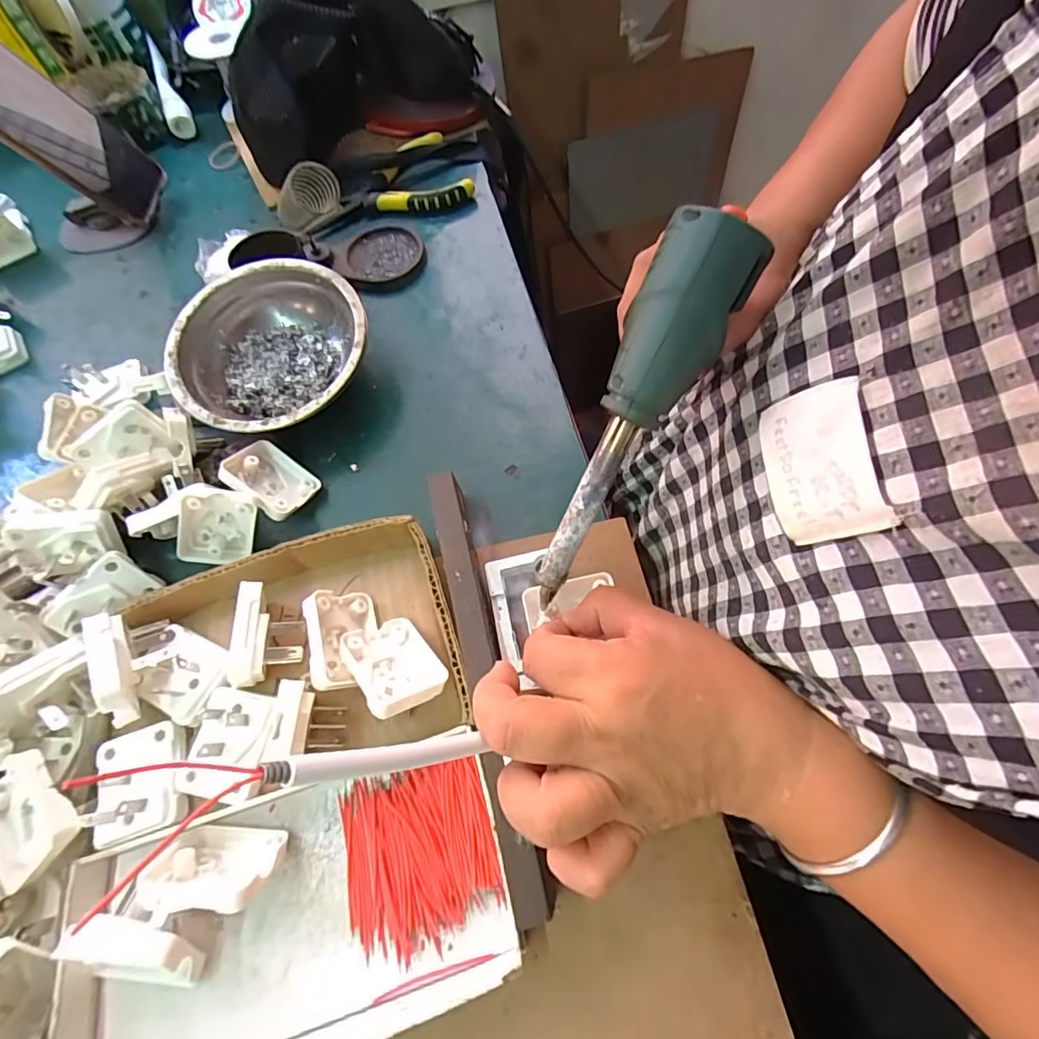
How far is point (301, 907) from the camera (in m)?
0.230
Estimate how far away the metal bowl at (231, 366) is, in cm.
35.6
